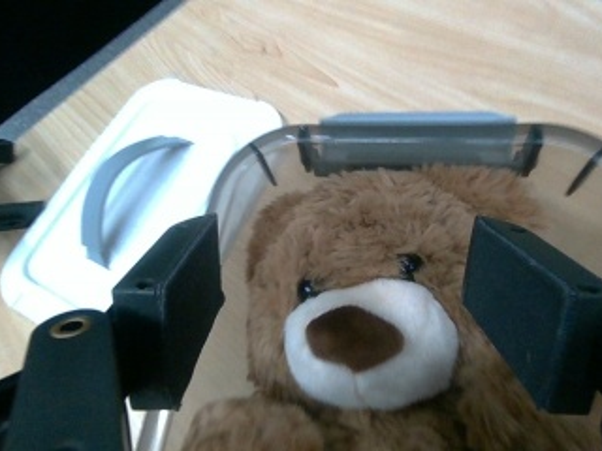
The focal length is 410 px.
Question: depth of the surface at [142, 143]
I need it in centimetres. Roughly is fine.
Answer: Approximately 33 cm.

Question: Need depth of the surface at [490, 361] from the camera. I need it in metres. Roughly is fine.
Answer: I'd estimate 0.13 m.

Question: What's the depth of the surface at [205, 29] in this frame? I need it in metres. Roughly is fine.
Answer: Close to 0.43 m.

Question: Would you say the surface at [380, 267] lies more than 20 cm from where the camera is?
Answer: no

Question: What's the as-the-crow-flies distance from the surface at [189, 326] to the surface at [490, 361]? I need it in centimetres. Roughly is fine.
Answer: Straight line: 10 cm.

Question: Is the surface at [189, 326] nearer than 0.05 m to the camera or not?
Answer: no

